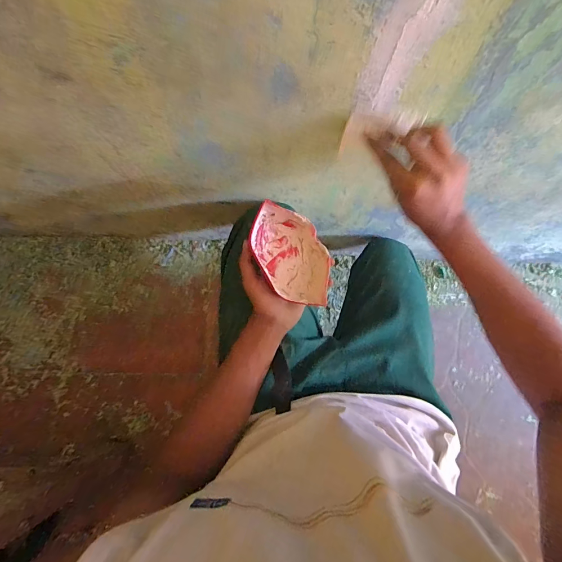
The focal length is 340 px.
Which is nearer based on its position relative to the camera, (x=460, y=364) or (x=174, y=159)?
(x=174, y=159)

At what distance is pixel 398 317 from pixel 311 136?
34.1 cm

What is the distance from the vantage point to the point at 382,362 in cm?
53.9

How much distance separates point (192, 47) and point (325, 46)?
0.383ft

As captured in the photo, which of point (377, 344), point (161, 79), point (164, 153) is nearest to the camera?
point (161, 79)

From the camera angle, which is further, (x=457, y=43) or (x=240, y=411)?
(x=240, y=411)

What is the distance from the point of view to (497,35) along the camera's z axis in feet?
0.878

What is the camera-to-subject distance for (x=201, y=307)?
786 millimetres

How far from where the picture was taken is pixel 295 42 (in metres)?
0.282

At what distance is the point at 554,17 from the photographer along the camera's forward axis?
248 mm

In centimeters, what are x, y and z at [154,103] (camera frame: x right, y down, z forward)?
(-13.5, -19.2, 35.7)

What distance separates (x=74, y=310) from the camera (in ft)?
2.557

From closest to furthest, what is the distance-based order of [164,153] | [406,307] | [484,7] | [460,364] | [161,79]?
[484,7]
[161,79]
[164,153]
[406,307]
[460,364]

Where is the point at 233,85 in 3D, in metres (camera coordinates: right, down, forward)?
(-0.047, -0.197, 0.330)

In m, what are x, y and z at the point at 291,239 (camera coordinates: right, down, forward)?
(0.015, -0.061, 0.477)

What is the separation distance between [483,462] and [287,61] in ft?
3.017

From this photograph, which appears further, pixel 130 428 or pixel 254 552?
pixel 130 428

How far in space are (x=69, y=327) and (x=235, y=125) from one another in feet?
2.058

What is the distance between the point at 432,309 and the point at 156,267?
692 millimetres

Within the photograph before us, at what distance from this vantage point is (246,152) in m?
0.443

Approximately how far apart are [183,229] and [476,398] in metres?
0.790

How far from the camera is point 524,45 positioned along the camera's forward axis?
27.4 cm

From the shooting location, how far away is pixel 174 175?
51.3 centimetres
